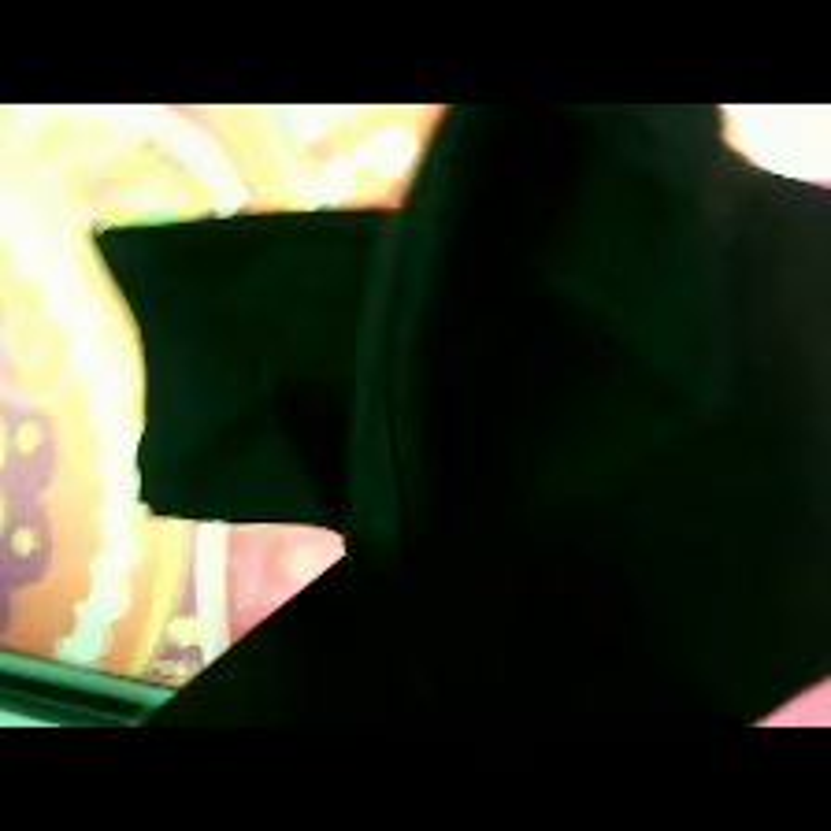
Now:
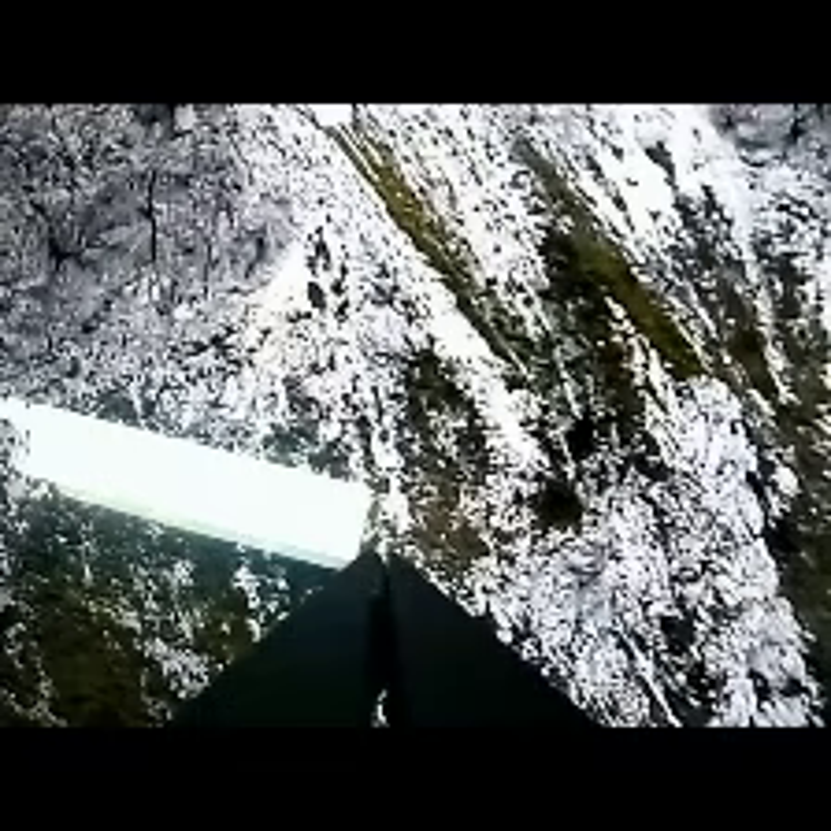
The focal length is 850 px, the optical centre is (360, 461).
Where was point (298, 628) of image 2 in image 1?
on the gripper
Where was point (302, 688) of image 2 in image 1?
on the gripper
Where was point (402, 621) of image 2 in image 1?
on the gripper
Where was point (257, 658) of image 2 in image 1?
on the gripper
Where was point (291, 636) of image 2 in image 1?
on the gripper
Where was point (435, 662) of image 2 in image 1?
on the gripper
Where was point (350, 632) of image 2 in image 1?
on the gripper
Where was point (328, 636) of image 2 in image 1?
on the gripper
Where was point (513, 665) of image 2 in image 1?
on the gripper
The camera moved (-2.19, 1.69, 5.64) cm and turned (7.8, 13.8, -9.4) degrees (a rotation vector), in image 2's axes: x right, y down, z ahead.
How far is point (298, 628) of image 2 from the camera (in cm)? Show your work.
Match in image 1: it moves with the camera, so can't triangulate
Depth by eye ≈ 12.7 cm
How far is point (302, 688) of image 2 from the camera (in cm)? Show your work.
Match in image 1: it moves with the camera, so can't triangulate
Depth by eye ≈ 10.8 cm
